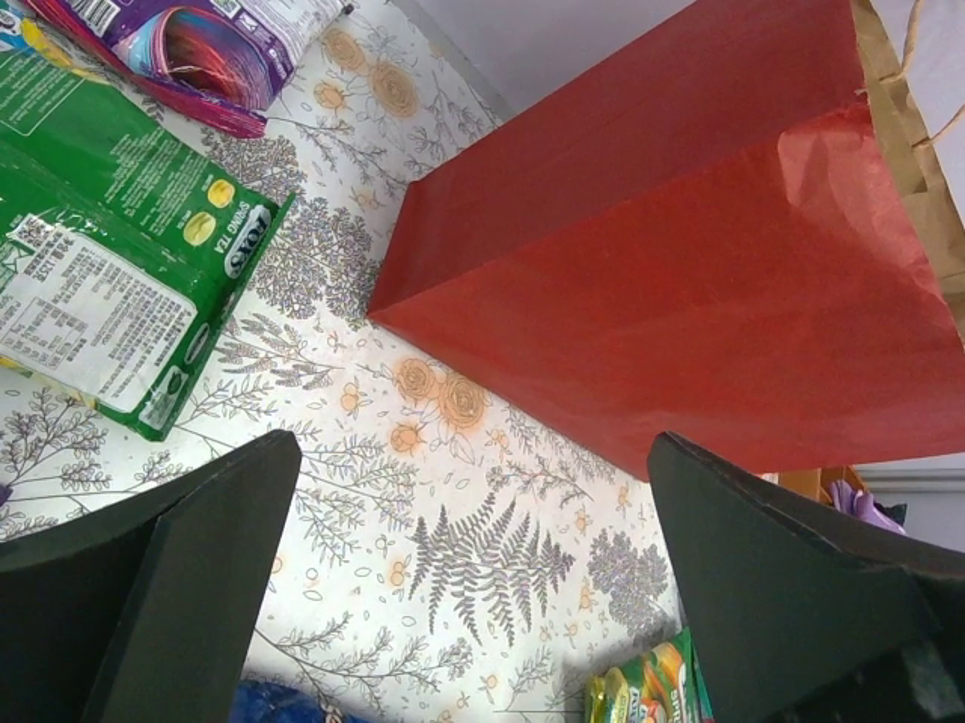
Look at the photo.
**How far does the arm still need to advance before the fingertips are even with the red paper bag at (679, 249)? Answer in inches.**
Approximately 4.2 in.

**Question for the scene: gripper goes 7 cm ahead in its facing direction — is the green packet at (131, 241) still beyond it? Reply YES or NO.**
YES.

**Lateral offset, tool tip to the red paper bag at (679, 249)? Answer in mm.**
82 mm to the right.

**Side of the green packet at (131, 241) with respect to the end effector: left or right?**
Left.

